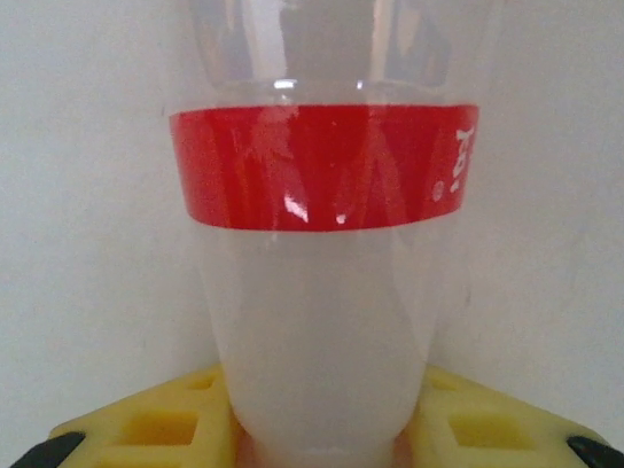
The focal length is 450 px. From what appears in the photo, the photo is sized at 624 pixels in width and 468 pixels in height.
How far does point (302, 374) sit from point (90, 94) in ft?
0.238

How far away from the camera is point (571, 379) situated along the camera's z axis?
9.8 cm

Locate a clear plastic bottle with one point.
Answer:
[328, 169]

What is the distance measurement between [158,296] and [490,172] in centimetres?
7.5

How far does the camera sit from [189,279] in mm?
95

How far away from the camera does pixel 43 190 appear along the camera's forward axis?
0.094m

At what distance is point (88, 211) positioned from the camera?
94 millimetres

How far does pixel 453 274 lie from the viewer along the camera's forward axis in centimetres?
9.6

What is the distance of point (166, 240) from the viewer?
95 mm

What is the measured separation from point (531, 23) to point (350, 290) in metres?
0.076

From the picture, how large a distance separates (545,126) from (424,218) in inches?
2.06

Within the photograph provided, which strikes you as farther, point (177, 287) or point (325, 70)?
point (177, 287)

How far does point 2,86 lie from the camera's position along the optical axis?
93mm

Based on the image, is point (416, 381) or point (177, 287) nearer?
point (416, 381)

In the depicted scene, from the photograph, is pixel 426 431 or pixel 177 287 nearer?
pixel 426 431

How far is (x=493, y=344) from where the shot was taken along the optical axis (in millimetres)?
97

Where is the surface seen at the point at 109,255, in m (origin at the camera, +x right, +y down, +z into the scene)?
(-0.042, 0.004, 0.095)

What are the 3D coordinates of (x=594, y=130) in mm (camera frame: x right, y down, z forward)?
(61, -23, 96)
